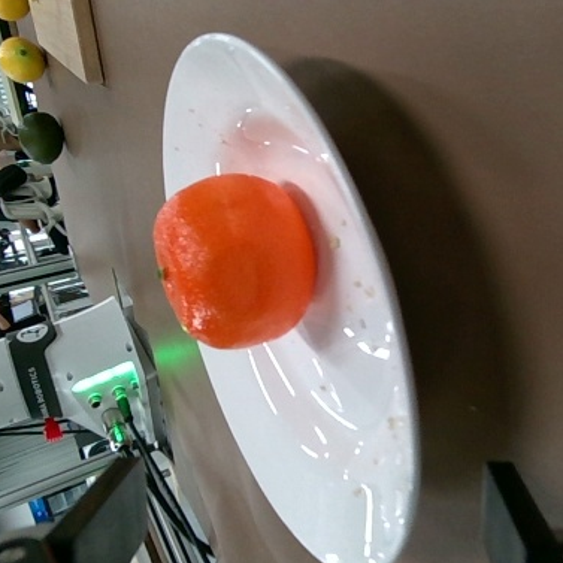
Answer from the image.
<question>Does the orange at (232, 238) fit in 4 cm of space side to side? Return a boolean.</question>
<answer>false</answer>
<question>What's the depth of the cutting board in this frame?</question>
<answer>~58.1 cm</answer>
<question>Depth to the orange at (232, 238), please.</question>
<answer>~21.6 cm</answer>
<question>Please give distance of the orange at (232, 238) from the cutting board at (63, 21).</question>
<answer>~50.2 cm</answer>
